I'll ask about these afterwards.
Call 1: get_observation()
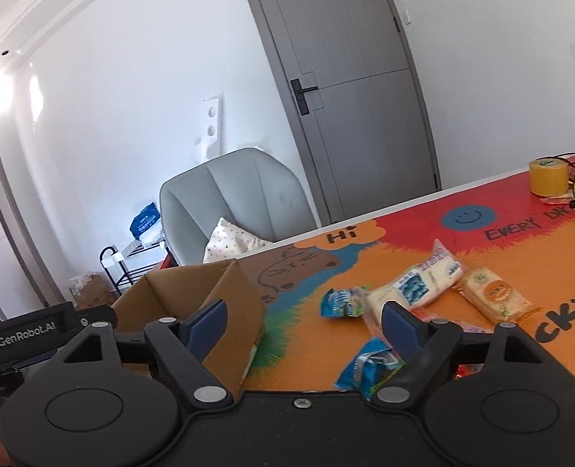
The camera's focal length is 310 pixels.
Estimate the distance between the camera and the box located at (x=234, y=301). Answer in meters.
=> 0.295
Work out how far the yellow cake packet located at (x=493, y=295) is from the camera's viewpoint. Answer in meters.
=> 0.244
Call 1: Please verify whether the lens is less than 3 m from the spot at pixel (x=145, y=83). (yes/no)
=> yes
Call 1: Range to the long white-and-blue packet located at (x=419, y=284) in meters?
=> 0.294
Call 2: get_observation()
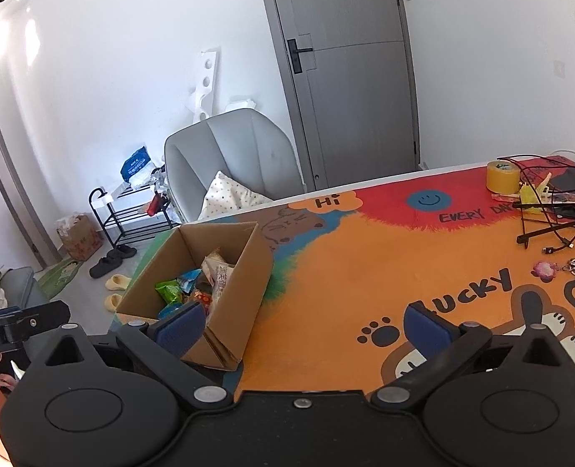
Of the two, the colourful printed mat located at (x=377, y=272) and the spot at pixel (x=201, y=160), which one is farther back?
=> spot at pixel (x=201, y=160)
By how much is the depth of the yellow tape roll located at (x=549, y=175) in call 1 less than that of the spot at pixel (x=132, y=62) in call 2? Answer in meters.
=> 1.307
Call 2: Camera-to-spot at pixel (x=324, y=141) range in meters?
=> 2.021
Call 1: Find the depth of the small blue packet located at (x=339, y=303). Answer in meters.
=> 0.329
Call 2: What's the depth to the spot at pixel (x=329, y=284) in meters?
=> 0.458
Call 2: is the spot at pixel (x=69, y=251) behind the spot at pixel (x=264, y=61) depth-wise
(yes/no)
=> yes
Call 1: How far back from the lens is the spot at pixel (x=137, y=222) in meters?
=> 1.914
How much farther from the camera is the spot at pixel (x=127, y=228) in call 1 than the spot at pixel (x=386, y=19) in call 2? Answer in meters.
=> 0.570
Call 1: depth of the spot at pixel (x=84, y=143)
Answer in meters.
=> 1.869
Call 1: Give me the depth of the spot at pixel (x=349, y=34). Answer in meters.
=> 1.571
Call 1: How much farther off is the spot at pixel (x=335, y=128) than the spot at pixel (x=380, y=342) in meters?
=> 1.553
